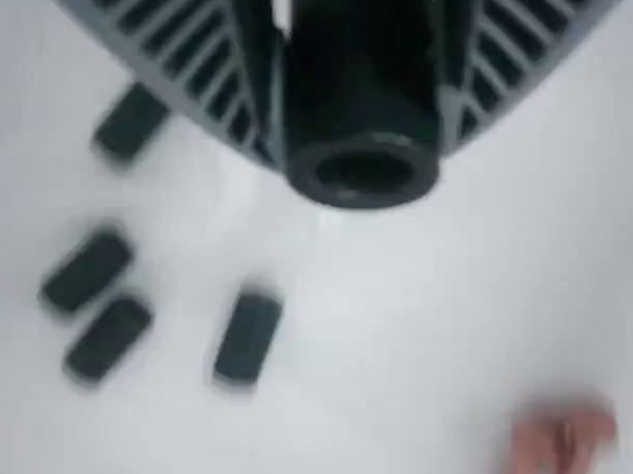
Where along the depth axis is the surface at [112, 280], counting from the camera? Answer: Approximately 0.338 metres.
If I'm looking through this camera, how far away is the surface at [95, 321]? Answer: Approximately 0.320 metres.
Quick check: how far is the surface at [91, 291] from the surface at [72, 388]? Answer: Approximately 0.073 metres.
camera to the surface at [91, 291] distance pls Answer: Approximately 0.327 metres.
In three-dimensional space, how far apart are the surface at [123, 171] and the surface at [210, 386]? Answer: Approximately 0.177 metres.
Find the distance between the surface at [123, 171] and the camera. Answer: Approximately 0.372 metres.
